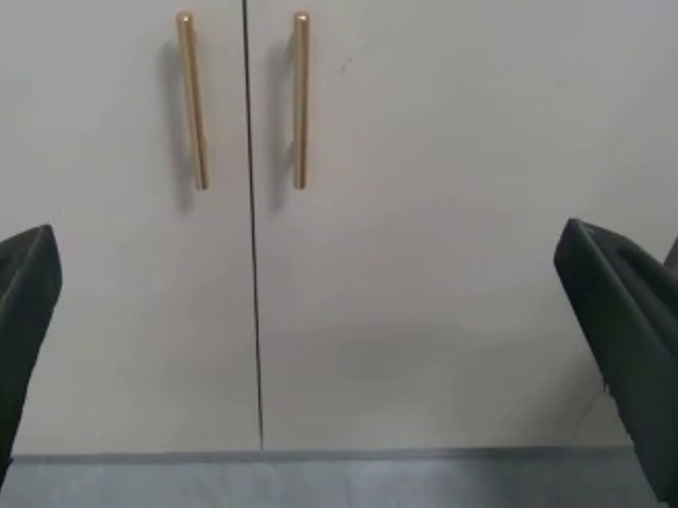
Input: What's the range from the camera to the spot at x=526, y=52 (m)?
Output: 0.522 meters
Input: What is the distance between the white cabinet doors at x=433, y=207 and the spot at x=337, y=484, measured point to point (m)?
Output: 0.506 meters
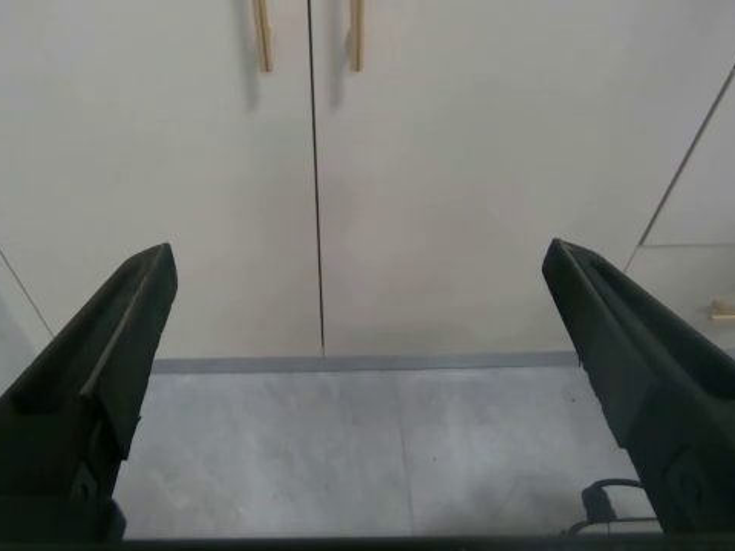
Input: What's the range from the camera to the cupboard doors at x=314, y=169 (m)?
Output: 0.541 meters
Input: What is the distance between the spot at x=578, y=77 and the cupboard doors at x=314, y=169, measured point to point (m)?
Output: 0.273 meters
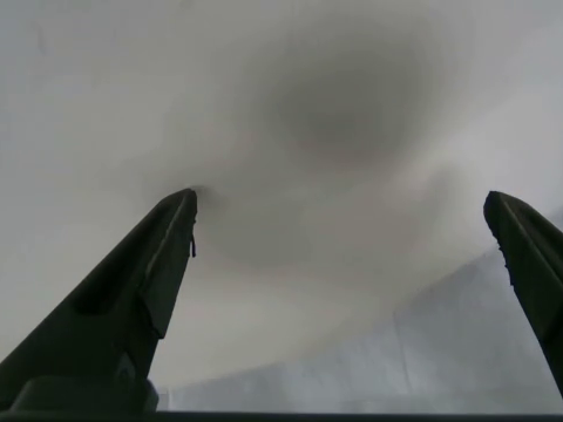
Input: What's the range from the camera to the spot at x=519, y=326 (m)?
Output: 0.519 meters
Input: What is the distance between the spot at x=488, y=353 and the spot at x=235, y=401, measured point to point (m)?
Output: 0.507 meters
